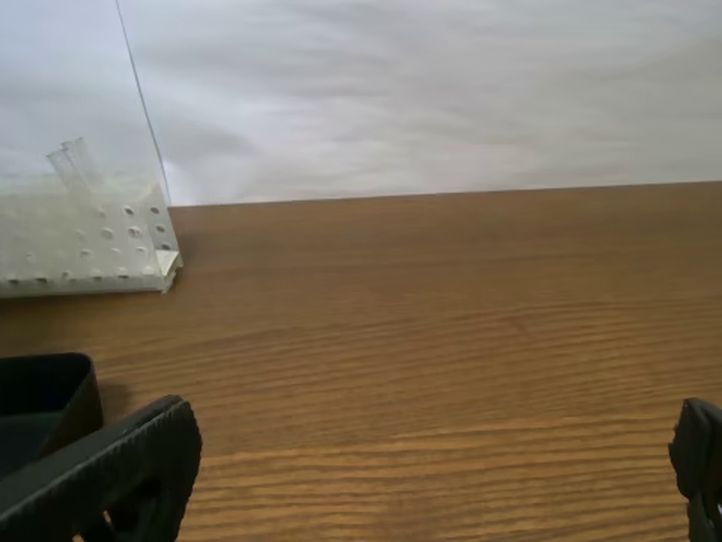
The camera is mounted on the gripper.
The axial distance from the jaws to the white perforated plastic rack at pixel (59,246) is 296 millimetres.
The white perforated plastic rack at pixel (59,246) is positioned to the gripper's left.
